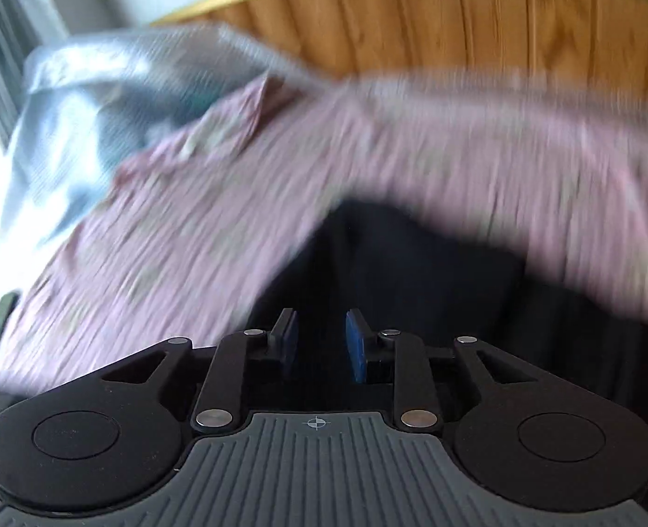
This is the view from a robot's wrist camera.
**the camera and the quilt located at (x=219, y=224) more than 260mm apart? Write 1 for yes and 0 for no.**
1

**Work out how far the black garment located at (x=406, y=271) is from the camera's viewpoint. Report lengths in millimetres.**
293

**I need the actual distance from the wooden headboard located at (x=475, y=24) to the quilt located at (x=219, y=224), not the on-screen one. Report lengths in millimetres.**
440

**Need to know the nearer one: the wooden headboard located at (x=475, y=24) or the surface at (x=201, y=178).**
wooden headboard located at (x=475, y=24)

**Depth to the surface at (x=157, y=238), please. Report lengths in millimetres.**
452

